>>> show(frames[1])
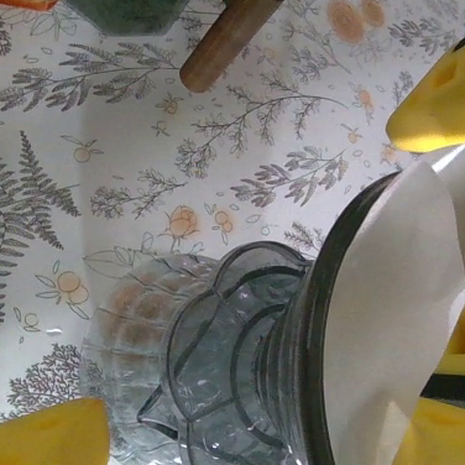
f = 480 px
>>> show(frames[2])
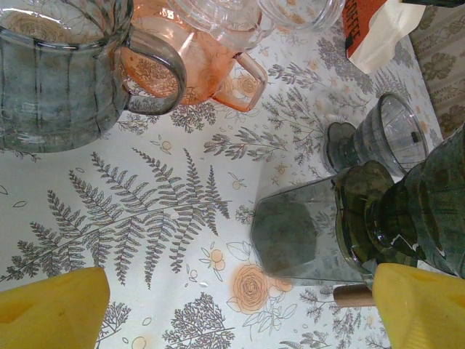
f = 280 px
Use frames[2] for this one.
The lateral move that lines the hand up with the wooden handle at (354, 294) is 4.4 inches to the right.
